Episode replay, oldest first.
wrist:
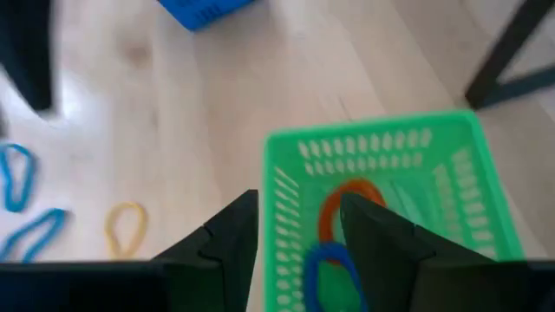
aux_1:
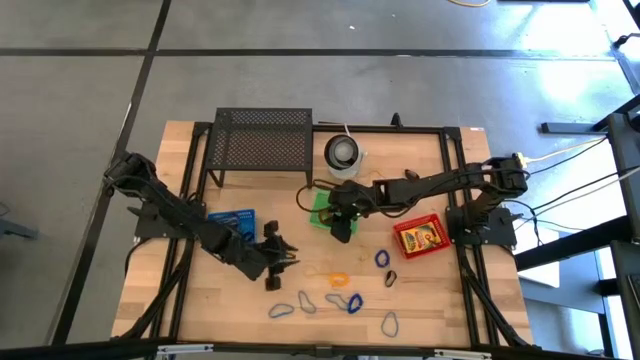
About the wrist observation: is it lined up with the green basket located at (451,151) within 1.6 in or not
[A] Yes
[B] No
B

